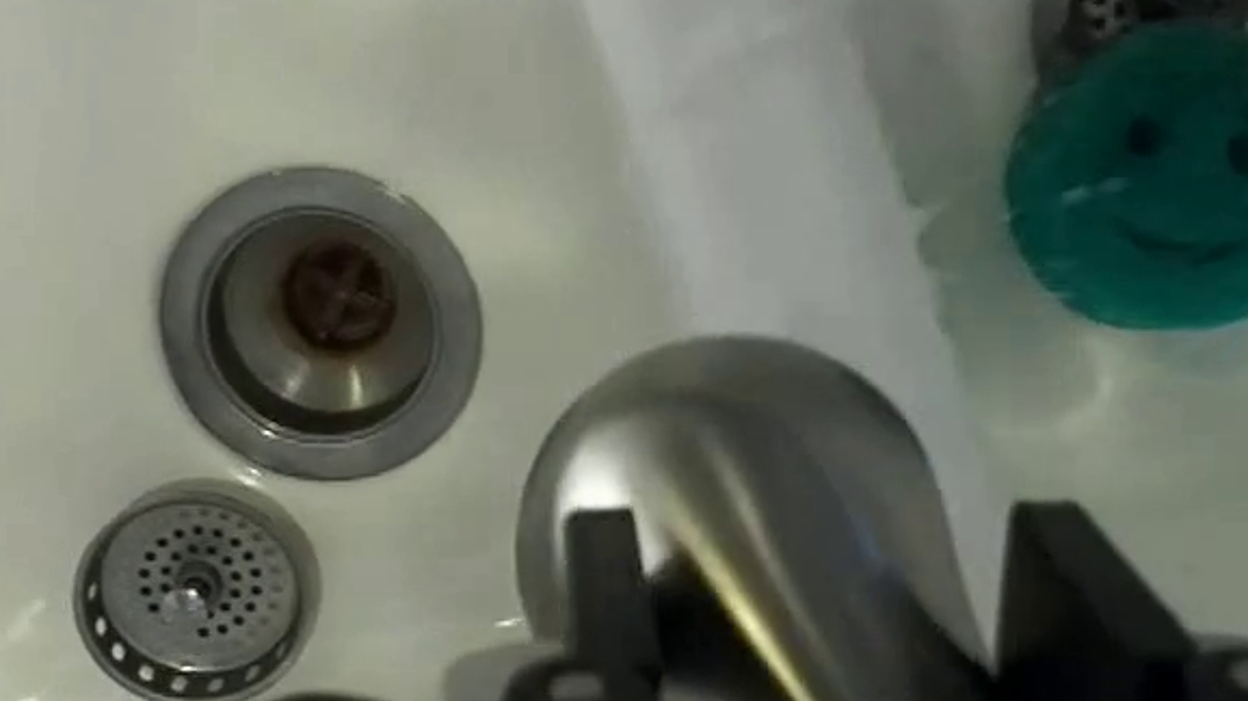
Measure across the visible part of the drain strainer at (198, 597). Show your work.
Actual span ≈ 8.1 cm
Endpoints: (78, 597), (308, 597)
Span in pixels = 308 - 78 = 230 px
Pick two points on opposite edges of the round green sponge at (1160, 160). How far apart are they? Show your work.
Actual span ≈ 9.7 cm
Endpoints: (1105, 50), (1239, 319)
Span in pixels = √((1239 - 1105)² + (319 - 50)²) = 301 px
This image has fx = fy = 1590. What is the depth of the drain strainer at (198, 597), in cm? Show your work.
Distance from the camera = focal length × actual span / span in pixels = 1590 × 8.1 / 230 = 56.0 cm
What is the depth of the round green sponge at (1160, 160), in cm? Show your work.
Distance from the camera = focal length × actual span / span in pixels = 1590 × 9.7 / 301 = 51.2 cm
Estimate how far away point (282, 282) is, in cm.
56.0
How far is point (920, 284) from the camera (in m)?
0.38
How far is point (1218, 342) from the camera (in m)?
0.54
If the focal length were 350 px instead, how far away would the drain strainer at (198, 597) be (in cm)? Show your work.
Distance from the camera = focal length × actual span / span in pixels = 350 × 8.1 / 230 = 12.3 cm
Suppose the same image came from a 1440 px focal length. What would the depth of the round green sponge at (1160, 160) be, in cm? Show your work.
Distance from the camera = focal length × actual span / span in pixels = 1440 × 9.7 / 301 = 46.4 cm
